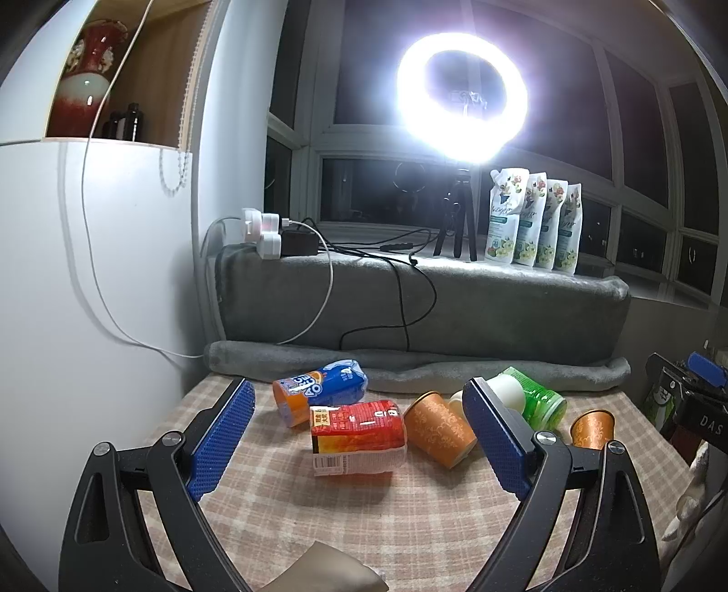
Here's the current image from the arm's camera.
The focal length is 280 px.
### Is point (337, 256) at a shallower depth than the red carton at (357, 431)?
no

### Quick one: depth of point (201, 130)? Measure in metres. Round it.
Its depth is about 0.37 m.

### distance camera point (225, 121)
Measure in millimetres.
About 445 mm.

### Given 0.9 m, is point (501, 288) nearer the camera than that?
yes

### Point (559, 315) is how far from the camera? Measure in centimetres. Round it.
About 41 cm.

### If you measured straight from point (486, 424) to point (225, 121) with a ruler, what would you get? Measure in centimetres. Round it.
Close to 64 cm.

